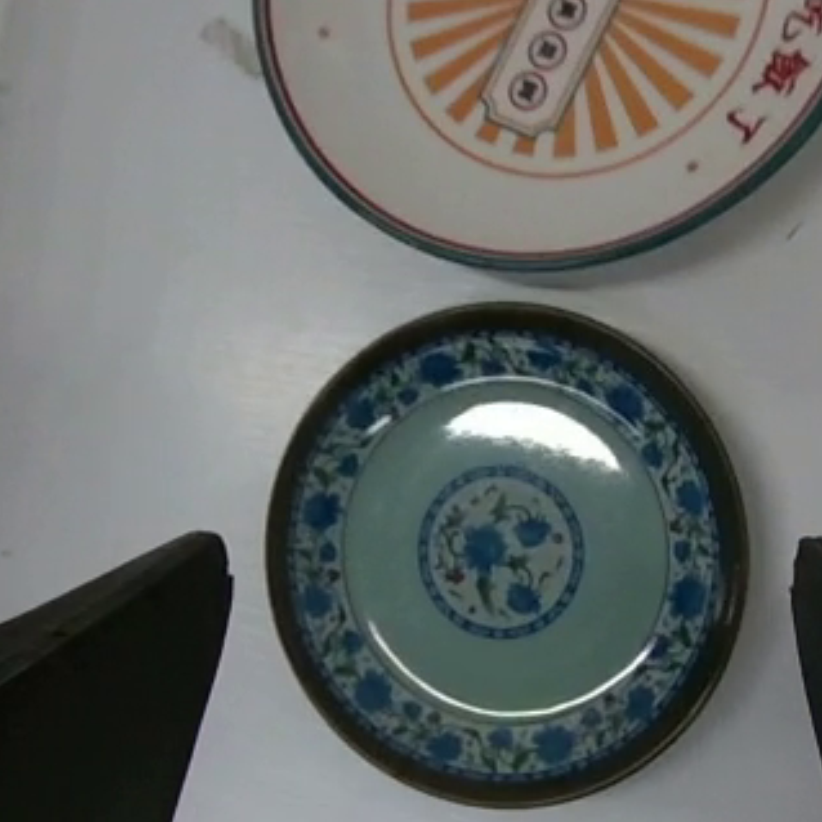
- the smaller blue-green patterned plate at pixel (508, 524) width (real): 0.15 meters
- the smaller blue-green patterned plate at pixel (508, 524) to the orange-patterned plate at pixel (555, 34) straight line: 0.16 meters
- camera depth of the smaller blue-green patterned plate at pixel (508, 524): 0.32 meters
